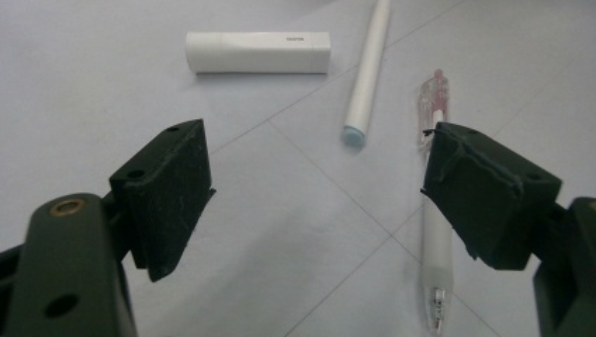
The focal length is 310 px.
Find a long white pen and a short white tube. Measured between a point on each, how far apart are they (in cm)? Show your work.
Long white pen: pixel (367, 66), depth ≈ 19.3 cm
Short white tube: pixel (257, 52), depth ≈ 18.8 cm
Offset in the image plane ≈ 6.9 cm
Depth offset = 19.3 - 18.8 = 0.5 cm
Straight-line distance = √(offset in the image plane² + depth offset²) = √(6.9² + 0.5²) = 6.9 cm
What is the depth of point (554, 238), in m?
0.068
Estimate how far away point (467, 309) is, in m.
0.122
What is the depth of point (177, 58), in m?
0.212
